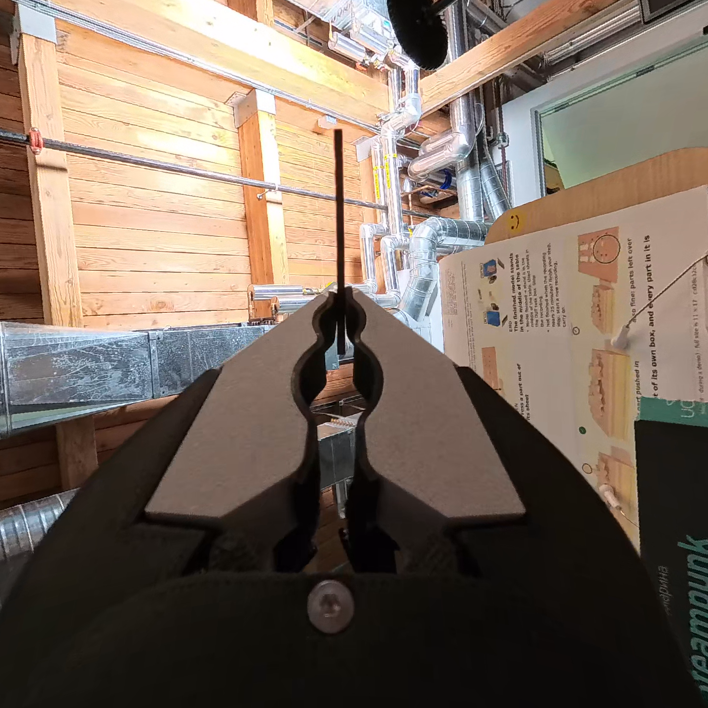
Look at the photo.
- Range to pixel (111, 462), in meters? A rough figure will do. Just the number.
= 0.07
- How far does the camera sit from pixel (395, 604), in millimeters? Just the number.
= 53
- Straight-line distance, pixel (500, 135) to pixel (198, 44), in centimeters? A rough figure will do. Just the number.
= 284
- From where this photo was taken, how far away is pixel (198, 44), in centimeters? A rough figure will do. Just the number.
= 211
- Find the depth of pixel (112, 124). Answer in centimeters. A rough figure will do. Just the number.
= 221
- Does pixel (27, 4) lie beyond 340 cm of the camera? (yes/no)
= no
